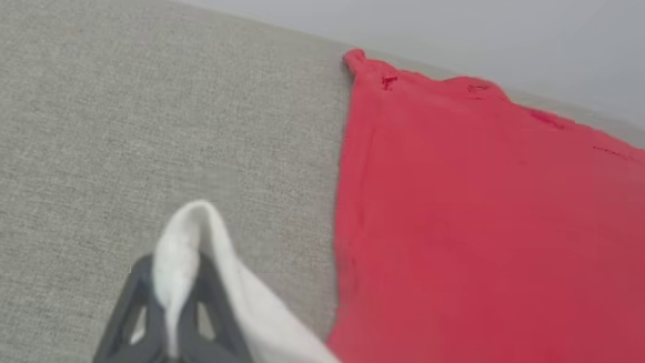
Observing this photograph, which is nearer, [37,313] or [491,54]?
[37,313]

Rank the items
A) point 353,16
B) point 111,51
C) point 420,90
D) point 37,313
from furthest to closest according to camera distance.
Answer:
1. point 353,16
2. point 420,90
3. point 111,51
4. point 37,313

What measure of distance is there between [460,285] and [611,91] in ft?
1.651

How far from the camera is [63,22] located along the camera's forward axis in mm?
312

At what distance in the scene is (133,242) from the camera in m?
0.196

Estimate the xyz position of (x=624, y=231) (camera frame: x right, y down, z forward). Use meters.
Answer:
(0.147, 0.026, 0.306)

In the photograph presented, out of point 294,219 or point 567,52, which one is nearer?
point 294,219

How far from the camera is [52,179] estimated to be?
8.09 inches

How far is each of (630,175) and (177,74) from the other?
0.879 ft

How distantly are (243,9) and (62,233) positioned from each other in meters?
0.434

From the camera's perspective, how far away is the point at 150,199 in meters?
0.215

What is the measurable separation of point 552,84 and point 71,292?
58.8 cm

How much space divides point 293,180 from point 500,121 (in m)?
0.160

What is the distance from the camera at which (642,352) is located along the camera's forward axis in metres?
0.236

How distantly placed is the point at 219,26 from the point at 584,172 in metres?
0.245

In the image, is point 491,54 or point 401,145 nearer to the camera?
point 401,145

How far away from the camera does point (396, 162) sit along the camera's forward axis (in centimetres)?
29.1

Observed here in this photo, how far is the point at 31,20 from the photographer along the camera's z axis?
30.2cm

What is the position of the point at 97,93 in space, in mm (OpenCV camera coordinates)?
(-111, -45, 259)

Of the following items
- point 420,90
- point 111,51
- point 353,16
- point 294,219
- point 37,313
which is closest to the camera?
point 37,313

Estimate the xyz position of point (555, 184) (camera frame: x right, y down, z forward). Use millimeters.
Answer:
(120, 3, 321)

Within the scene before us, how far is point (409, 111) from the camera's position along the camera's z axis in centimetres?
33.3

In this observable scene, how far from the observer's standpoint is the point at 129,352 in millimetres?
74
